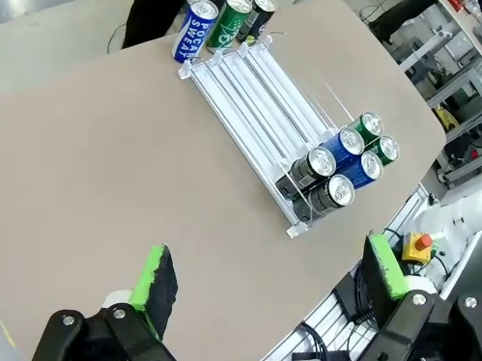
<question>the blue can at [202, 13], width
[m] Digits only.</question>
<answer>0.048</answer>
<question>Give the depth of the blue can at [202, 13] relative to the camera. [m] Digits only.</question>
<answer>0.577</answer>
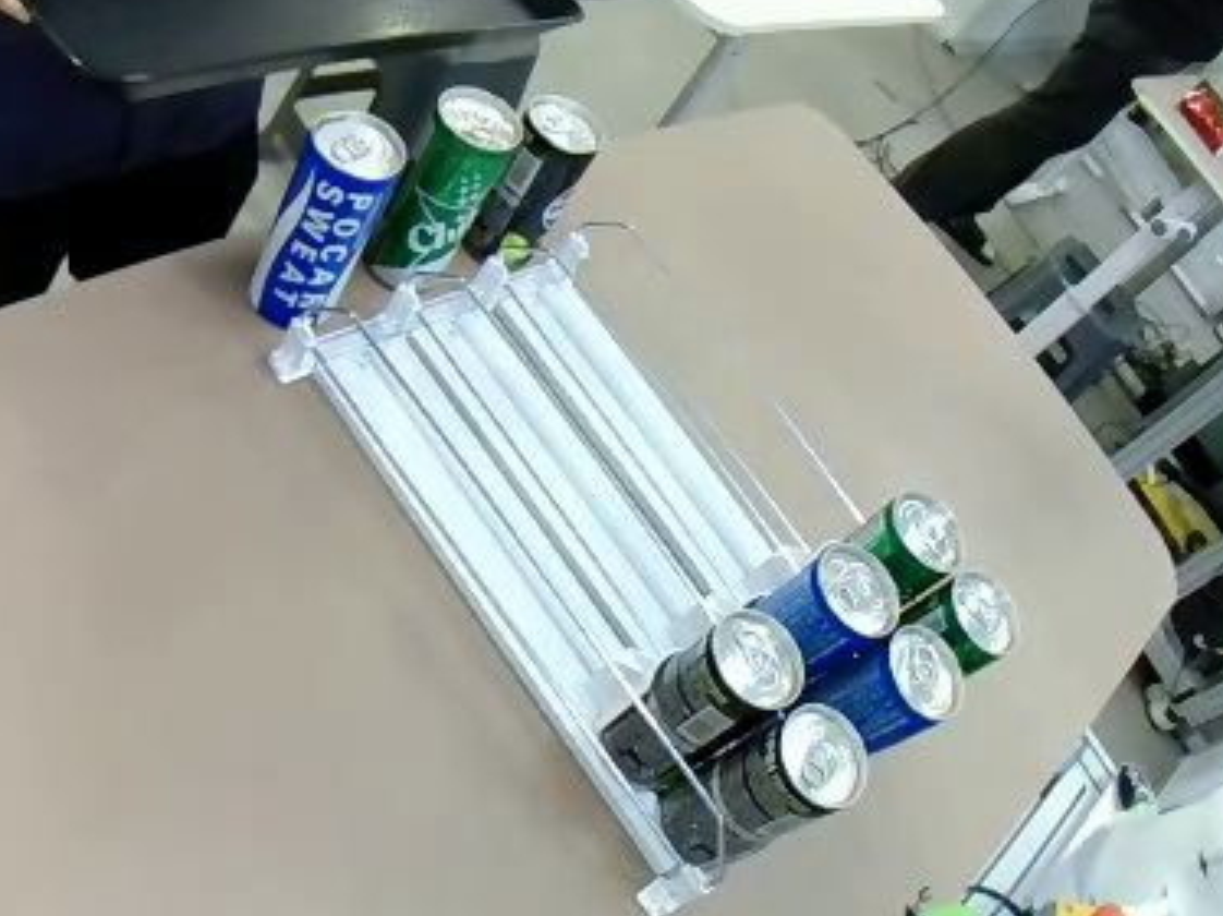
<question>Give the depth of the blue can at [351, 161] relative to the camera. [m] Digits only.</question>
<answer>0.578</answer>
